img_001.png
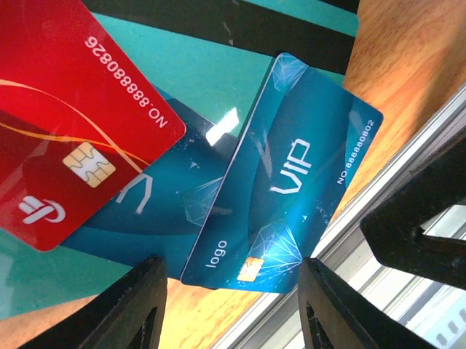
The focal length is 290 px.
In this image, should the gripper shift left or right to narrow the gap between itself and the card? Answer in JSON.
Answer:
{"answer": "right"}
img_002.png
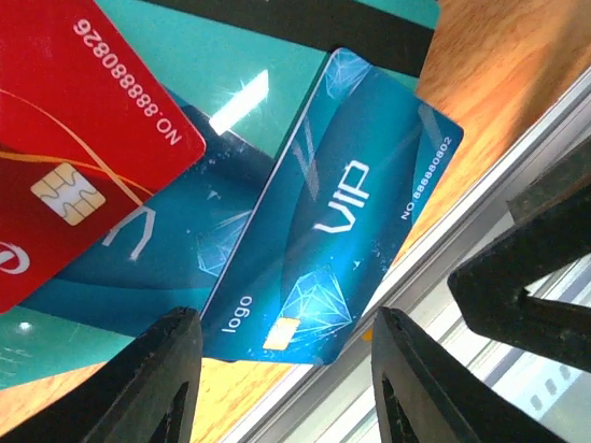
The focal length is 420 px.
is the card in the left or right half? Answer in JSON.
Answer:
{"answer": "left"}
